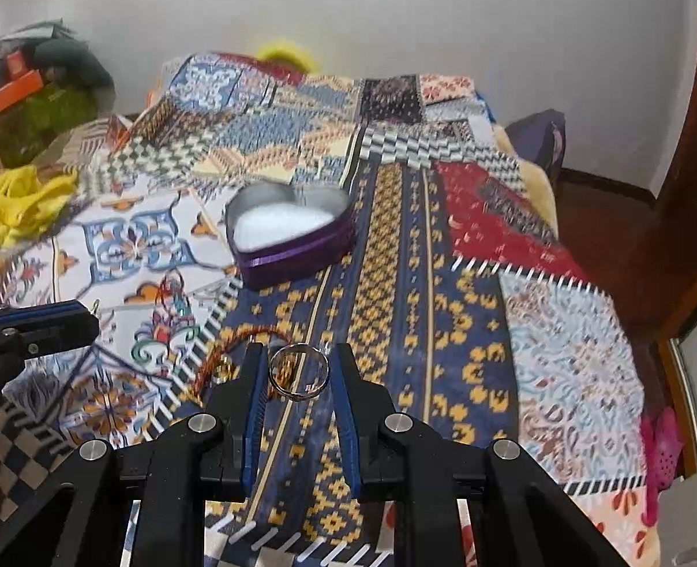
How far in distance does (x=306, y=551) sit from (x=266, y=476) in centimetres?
4.3

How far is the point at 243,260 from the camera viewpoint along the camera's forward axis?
0.23 m

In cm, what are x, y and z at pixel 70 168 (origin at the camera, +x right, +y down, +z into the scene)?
(-82.0, -34.2, 78.5)

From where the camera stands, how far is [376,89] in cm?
74.0

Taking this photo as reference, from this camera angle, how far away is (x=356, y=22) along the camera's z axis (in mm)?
1143

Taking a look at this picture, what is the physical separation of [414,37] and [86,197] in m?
1.34

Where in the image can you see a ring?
[300,369]

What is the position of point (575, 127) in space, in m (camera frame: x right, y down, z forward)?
(1.128, -0.713, 1.341)

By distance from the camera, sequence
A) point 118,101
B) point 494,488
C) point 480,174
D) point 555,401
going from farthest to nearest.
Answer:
point 118,101 → point 480,174 → point 555,401 → point 494,488

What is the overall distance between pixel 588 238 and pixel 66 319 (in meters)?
1.68

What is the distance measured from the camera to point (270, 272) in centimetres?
23.7

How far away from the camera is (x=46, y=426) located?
0.446ft

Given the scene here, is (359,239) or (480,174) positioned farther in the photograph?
(480,174)

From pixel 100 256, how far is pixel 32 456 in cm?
18.1

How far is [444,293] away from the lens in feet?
0.76

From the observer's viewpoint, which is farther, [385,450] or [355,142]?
[355,142]

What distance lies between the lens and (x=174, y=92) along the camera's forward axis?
56.4 centimetres

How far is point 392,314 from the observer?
8.64 inches
